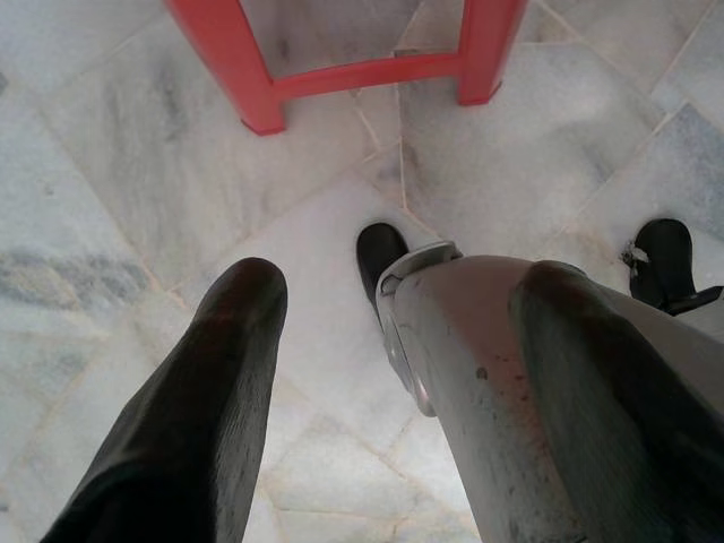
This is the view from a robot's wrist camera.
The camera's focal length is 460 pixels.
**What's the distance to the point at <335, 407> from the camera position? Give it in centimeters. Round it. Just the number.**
64

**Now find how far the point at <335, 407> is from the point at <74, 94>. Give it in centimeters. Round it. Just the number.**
56

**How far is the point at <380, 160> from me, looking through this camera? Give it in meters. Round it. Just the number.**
0.61

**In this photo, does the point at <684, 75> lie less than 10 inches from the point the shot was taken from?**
no

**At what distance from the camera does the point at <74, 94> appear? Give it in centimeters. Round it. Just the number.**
62

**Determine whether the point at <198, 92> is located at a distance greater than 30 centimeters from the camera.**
yes

